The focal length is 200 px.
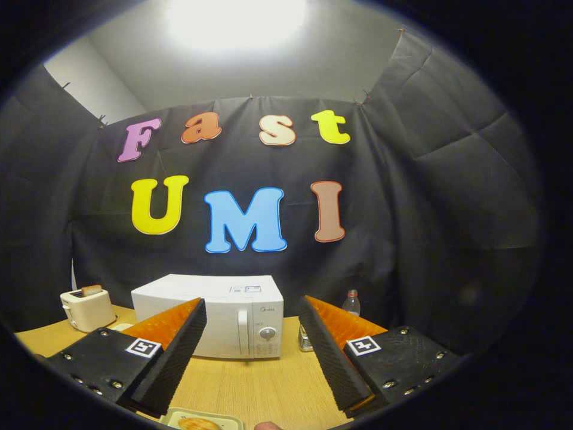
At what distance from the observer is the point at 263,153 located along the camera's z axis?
0.864 meters

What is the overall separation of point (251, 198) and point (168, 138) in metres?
0.617

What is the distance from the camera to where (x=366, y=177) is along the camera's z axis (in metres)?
0.858

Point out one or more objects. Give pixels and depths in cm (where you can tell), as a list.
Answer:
- cream toaster (87, 309)
- pale plate (228, 424)
- wooden table (249, 382)
- clear plastic bottle (350, 306)
- white microwave (219, 319): 37.3 cm
- vertical handle (243, 333): 37.0 cm

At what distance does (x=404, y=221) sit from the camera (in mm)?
712

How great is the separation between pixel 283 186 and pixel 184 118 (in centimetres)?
73.6

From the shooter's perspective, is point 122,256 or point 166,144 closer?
point 122,256

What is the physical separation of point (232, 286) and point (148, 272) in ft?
1.688

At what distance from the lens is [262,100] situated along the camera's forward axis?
36.99 inches

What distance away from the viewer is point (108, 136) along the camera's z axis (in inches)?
29.58

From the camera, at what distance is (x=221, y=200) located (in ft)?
2.645

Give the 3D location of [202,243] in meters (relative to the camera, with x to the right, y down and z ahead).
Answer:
(-0.354, 0.138, 0.768)

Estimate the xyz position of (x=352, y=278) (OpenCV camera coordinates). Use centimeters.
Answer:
(29.8, 30.8, 78.4)

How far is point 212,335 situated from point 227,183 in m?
0.688

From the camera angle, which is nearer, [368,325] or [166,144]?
[368,325]

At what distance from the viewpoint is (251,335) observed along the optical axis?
38.5 cm

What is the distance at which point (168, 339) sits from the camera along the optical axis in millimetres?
69

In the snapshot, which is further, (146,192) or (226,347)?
(146,192)
